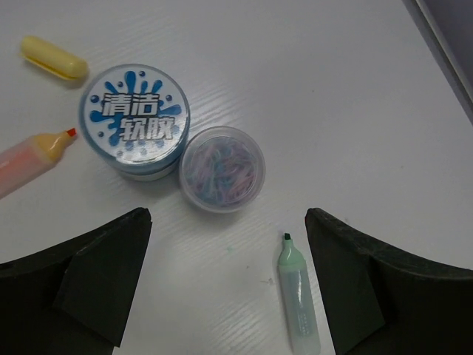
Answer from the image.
Operator: How wide is the short yellow stick at pixel (54, 58), for grasping purposes in inches? Tell me briefly.
Robot: Close to 0.8 inches.
Operator: Which sits closer to the camera, the orange marker at pixel (29, 159) or the pale green marker at pixel (299, 296), in this frame? Tell me briefly.
Robot: It looks like the orange marker is nearer.
